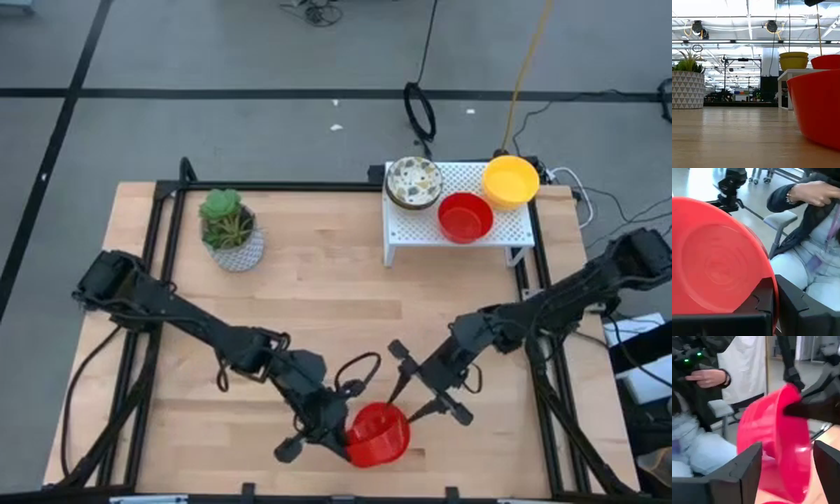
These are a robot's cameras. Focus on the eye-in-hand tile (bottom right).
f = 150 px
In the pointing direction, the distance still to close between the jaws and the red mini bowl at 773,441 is 1.2 centimeters.
